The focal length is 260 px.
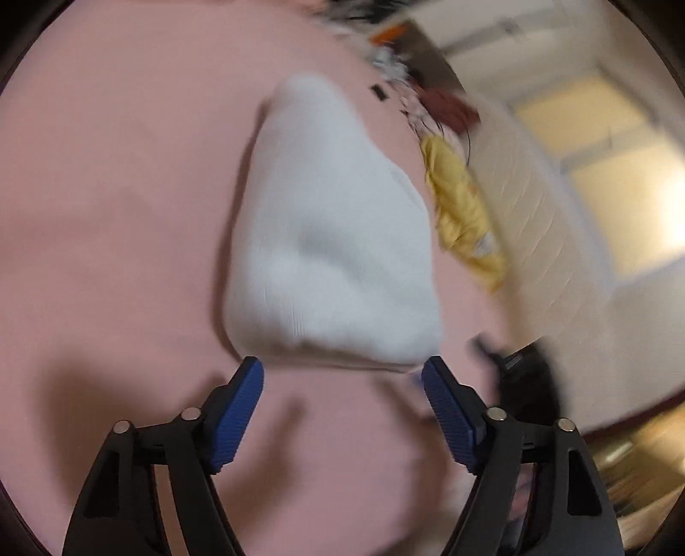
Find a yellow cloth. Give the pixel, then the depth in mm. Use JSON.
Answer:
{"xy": [463, 214], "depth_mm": 646}

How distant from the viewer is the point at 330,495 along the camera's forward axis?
0.531 ft

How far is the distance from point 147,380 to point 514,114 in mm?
1819

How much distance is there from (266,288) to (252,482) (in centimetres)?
12.3

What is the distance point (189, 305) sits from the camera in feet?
0.479

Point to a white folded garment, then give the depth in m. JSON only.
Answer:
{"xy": [334, 239], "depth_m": 0.168}

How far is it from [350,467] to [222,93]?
0.402 meters

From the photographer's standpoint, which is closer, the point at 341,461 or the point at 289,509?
the point at 289,509

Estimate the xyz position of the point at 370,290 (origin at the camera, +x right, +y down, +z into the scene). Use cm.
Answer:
(2.0, -0.1, 18.7)

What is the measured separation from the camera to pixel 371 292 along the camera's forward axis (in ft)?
0.614

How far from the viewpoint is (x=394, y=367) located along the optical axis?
0.817ft

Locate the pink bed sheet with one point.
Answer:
(107, 214)

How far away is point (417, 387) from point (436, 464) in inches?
5.01

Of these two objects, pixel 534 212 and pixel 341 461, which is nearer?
pixel 341 461

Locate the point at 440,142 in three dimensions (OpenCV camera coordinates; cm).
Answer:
(39.2, -59.1, 87.4)

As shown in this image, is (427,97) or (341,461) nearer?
(341,461)

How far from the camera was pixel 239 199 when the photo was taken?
0.204 m

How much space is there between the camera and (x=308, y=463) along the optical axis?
16.2 centimetres

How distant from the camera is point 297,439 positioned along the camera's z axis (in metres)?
0.164

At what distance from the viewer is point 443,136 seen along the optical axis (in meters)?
0.958
